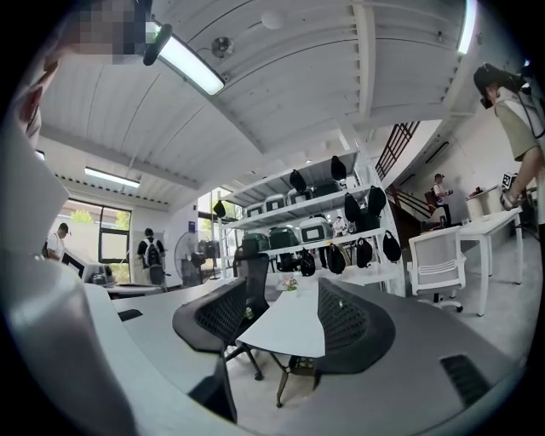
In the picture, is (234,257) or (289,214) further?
(289,214)

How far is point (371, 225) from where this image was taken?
115.1 cm

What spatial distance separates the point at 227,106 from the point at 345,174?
5.623 feet

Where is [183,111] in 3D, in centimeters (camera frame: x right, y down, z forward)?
(-127.7, -142.9, 121.5)

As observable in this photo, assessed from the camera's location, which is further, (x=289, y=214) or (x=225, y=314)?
(x=289, y=214)

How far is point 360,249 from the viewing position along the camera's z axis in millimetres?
930

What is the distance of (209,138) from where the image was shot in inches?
70.71

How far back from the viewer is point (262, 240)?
61.98 inches

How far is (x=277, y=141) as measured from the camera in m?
2.159

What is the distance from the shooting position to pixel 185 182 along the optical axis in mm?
2629

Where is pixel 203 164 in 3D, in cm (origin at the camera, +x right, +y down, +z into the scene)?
(-156.5, -110.3, 237.2)

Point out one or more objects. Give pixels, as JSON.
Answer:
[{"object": "fan", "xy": [185, 248]}]

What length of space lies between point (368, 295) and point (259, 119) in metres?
2.247

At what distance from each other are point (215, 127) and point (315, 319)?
2.466 meters

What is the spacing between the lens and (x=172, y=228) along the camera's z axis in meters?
3.645

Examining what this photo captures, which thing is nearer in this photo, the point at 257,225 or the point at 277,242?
the point at 277,242

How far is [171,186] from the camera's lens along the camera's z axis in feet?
9.196

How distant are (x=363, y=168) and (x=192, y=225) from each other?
527.3 centimetres
